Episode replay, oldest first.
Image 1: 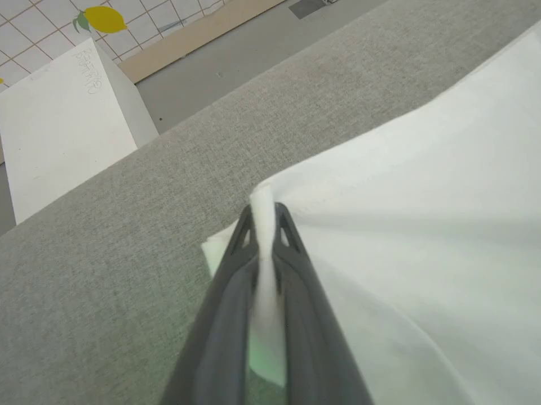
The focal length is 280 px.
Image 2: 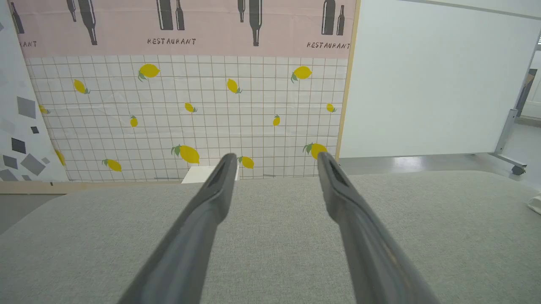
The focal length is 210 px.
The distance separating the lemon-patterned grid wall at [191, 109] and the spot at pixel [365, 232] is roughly 89 centimetres.
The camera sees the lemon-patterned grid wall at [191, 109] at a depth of 87 centimetres.
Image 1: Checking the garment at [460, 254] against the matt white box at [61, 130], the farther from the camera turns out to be the matt white box.
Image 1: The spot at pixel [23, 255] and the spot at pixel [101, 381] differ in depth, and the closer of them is the spot at pixel [101, 381].
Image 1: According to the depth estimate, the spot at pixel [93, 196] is 15 centimetres from the camera.
